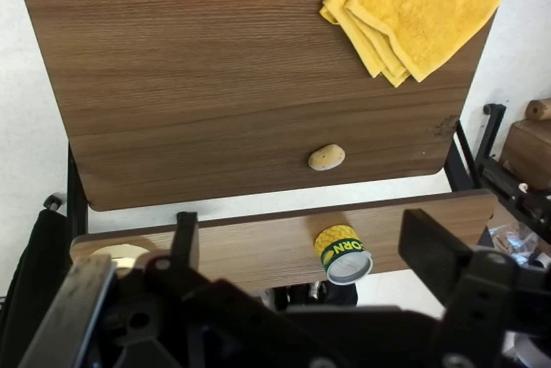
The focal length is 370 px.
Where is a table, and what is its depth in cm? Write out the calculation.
Pixel: (217, 102)
Edges: (58, 105), (462, 105)
Span in pixels = 462 - 58 = 404 px
Physical span ≈ 63.4 cm
Distance = focal length · physical span / span in pixels = 370 · 63.4 / 404 = 58.1 cm
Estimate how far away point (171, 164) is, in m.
0.60
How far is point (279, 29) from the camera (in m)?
0.51
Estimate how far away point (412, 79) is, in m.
0.59
